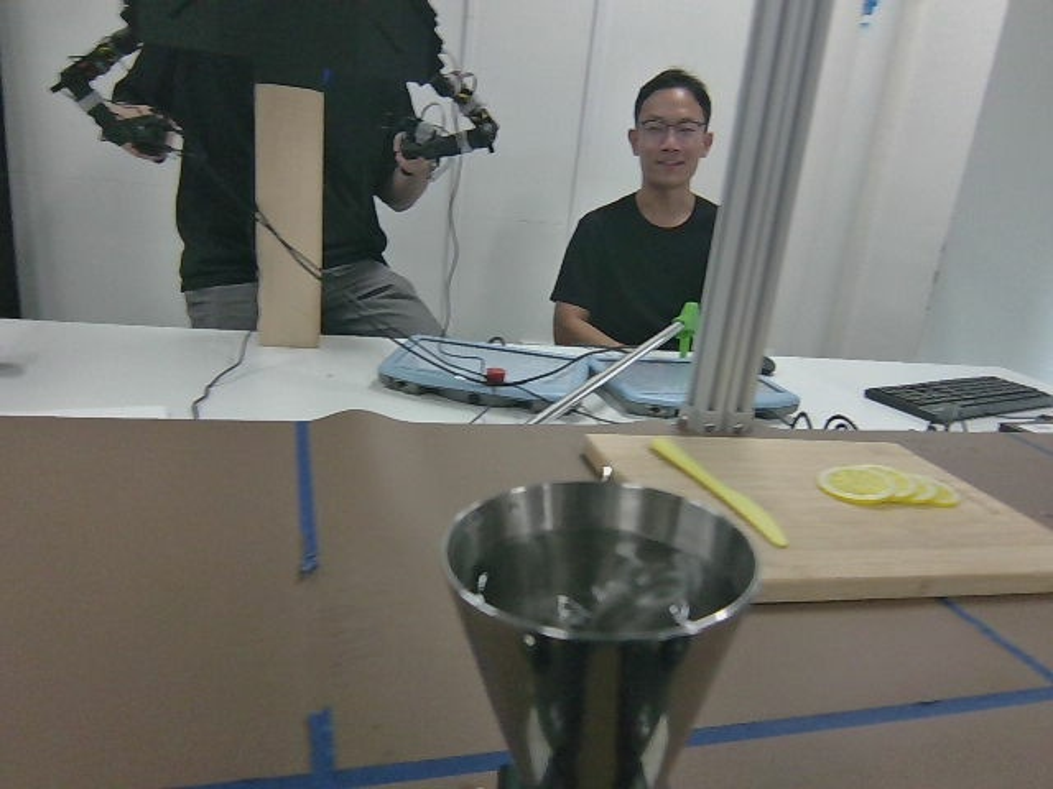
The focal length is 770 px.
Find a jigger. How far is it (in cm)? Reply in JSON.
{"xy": [601, 592], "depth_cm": 13.4}
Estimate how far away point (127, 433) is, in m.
0.597
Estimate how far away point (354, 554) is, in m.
0.471
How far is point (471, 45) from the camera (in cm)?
239.1
